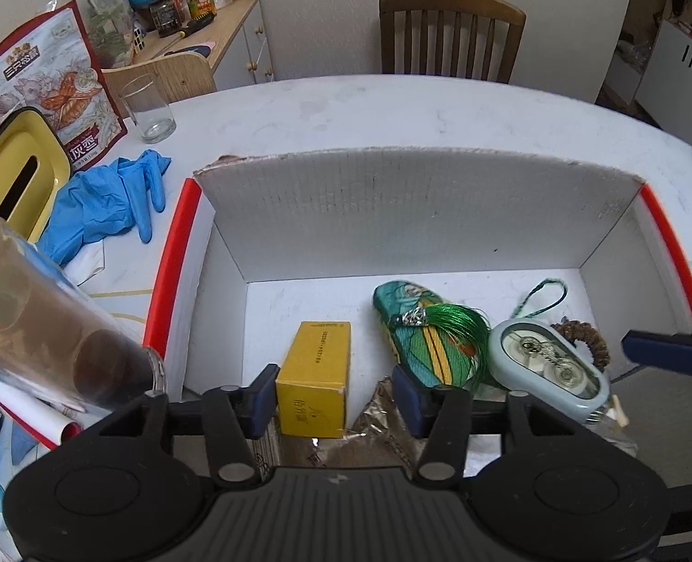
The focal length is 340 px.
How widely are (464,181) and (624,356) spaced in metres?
0.171

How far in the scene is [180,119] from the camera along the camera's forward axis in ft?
1.239

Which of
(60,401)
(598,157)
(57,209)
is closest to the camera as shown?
(60,401)

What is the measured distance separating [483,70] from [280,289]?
1.067m

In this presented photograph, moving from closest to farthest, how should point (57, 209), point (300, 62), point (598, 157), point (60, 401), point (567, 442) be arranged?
point (567, 442) < point (60, 401) < point (57, 209) < point (598, 157) < point (300, 62)

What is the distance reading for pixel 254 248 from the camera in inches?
8.43

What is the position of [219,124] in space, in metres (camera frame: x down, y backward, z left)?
(-0.188, -0.360, 0.150)

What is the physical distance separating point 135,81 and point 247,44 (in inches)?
16.01

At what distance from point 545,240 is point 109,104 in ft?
1.653

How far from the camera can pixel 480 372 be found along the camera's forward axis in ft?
0.541

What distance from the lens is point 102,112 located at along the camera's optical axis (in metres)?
0.320

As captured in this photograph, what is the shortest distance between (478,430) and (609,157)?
437 millimetres

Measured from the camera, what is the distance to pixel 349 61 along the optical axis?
36.82 inches

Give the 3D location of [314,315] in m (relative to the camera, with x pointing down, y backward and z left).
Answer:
(0.023, -0.233, 0.022)

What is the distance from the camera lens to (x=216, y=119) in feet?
1.201

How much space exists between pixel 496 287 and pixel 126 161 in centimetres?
37.1

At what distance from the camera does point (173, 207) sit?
0.970 feet

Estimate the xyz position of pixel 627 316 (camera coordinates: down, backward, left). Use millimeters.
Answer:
(23, -179, -198)

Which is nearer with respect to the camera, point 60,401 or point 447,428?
point 447,428

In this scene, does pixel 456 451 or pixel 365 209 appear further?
pixel 365 209

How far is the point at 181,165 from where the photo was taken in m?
0.328

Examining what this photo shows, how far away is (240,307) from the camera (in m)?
0.223

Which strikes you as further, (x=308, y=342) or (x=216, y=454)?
(x=308, y=342)
